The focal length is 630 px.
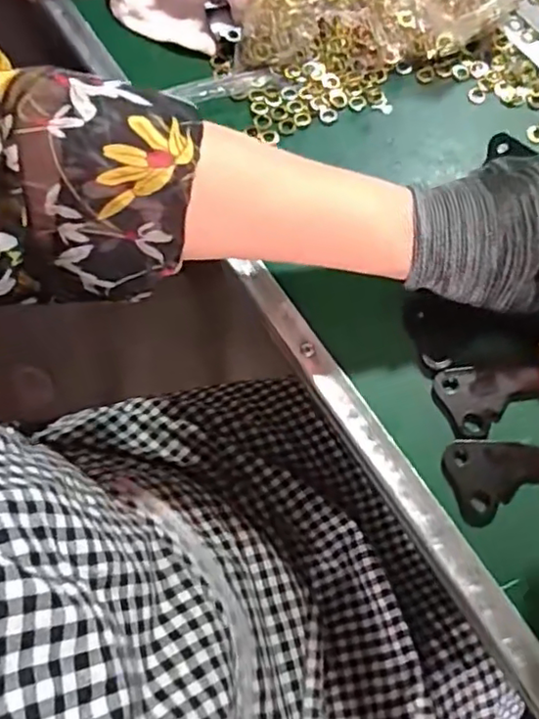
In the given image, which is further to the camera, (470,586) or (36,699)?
(470,586)

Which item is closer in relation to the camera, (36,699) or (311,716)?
(36,699)

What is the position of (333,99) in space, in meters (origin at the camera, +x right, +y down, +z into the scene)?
(0.047, -0.186, 0.438)

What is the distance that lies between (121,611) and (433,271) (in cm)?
21.5

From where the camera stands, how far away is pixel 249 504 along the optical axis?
0.50 m

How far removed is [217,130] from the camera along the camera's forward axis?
31.3 centimetres

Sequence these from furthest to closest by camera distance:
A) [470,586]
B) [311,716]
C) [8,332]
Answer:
1. [8,332]
2. [311,716]
3. [470,586]

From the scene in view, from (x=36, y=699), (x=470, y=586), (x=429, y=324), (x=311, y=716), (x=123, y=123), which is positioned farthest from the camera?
(x=311, y=716)

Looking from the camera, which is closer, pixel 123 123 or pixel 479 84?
pixel 123 123

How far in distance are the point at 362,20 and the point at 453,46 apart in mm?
68

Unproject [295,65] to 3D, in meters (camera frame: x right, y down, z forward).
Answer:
(0.021, -0.212, 0.446)

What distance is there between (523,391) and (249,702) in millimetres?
223

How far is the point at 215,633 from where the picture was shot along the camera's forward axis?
1.043 ft

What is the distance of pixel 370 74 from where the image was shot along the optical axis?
44.2 cm

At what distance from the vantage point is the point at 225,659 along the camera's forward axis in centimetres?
31.2

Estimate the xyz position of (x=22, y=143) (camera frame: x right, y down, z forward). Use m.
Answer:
(-0.095, -0.087, 0.270)

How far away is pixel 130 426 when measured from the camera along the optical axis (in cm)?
50.3

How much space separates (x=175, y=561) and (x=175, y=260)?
0.15 m

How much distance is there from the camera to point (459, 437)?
34.3cm

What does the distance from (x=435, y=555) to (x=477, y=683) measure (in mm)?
213

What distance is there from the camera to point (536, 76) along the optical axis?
421 millimetres

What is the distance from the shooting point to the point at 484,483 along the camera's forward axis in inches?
13.12

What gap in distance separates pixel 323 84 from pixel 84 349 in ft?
3.20
